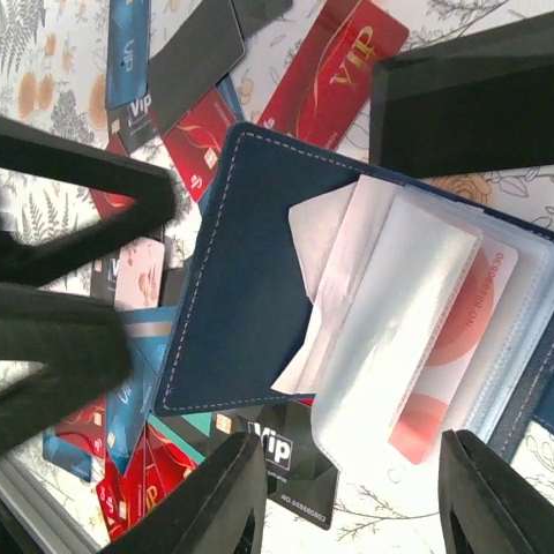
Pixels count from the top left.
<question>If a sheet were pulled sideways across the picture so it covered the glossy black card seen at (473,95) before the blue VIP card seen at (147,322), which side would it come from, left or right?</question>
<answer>right</answer>
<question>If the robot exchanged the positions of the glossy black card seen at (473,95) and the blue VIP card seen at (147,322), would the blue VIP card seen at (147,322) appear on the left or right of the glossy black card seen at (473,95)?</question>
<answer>right</answer>
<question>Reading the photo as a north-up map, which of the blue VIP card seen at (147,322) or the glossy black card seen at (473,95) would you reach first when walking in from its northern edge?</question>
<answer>the glossy black card</answer>
